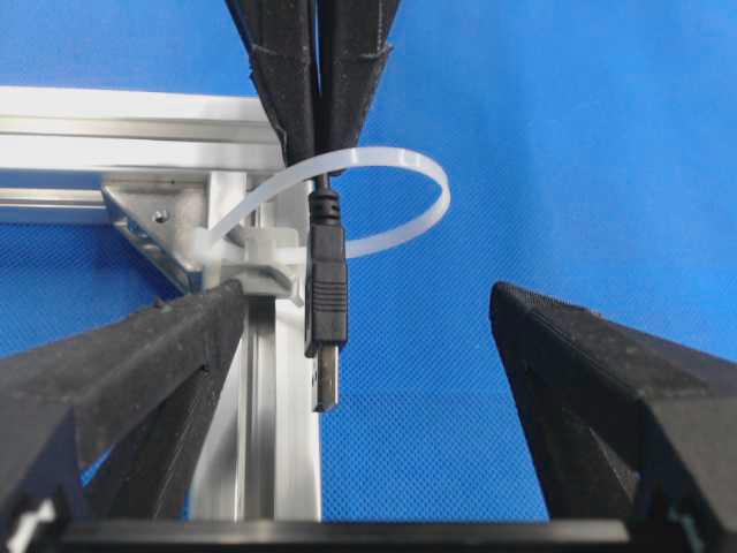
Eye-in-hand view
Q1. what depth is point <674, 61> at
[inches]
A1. 12.0

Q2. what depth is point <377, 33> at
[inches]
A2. 6.1

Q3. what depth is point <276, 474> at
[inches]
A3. 6.8

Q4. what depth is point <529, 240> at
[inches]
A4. 9.8

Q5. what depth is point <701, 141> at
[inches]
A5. 11.2

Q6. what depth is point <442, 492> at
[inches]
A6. 7.9

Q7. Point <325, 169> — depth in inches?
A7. 6.3

